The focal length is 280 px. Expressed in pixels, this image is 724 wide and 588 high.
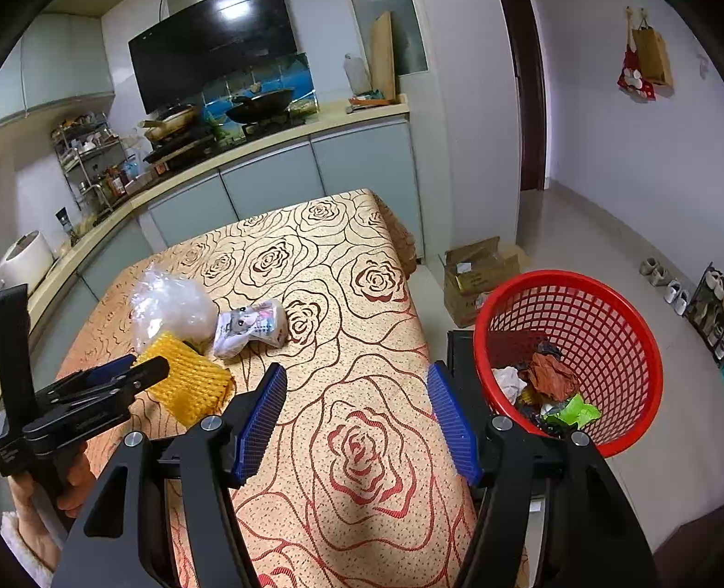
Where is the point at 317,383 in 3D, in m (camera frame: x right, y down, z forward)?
(-0.036, 0.072, 0.219)

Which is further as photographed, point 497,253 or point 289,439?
point 497,253

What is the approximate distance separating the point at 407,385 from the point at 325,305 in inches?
4.90

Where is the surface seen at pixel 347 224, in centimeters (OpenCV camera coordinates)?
(-2.1, -10.4, 41.5)

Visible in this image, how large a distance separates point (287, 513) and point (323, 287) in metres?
0.23

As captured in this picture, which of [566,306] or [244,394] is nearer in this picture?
[244,394]

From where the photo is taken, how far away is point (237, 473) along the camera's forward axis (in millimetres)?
60

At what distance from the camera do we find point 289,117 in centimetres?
107.3

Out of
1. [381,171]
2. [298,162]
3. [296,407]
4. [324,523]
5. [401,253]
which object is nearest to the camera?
[324,523]

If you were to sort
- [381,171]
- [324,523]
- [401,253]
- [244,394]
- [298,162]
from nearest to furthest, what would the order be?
[244,394]
[324,523]
[401,253]
[298,162]
[381,171]

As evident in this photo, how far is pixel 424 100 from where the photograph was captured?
2.494 feet

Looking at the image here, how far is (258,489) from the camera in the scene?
155 mm

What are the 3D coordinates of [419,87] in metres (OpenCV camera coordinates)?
(0.192, -0.676, 0.739)

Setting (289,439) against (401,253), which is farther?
(401,253)

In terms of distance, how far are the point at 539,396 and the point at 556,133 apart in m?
2.24

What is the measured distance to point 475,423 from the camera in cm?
7.7

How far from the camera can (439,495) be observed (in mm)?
136

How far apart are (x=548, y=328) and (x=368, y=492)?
0.940ft

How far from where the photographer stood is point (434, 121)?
0.77 m

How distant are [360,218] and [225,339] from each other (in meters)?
0.27

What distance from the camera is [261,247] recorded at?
415 millimetres

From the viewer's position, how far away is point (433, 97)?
0.70 metres

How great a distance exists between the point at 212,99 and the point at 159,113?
31.4 cm
